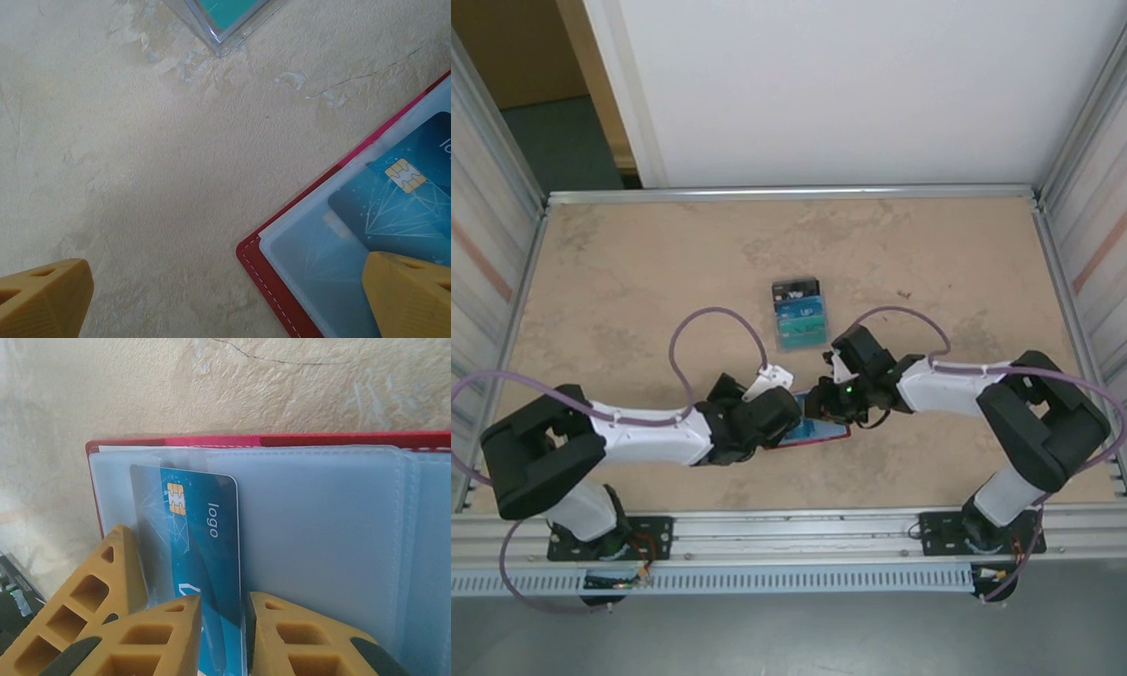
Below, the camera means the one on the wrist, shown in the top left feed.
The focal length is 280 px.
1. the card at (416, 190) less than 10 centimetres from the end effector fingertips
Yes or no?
Yes.
